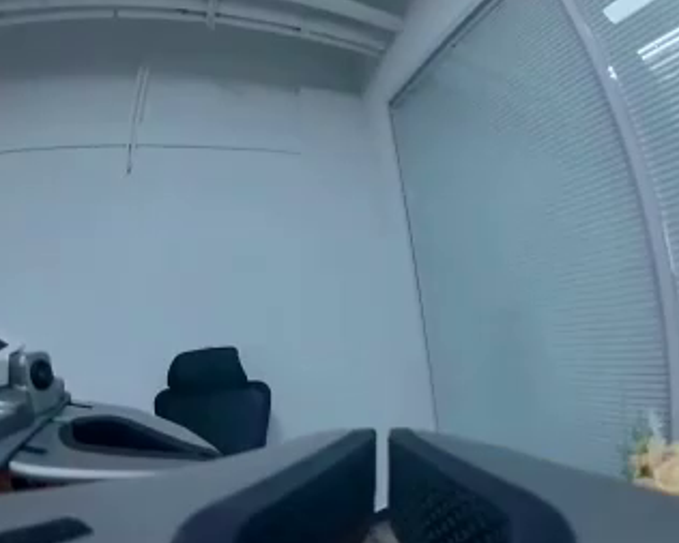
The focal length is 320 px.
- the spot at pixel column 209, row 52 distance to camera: 168.0 centimeters
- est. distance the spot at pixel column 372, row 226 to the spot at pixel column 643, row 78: 141.4 centimeters
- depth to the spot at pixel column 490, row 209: 114.5 centimeters
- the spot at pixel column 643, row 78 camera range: 56.8 centimeters
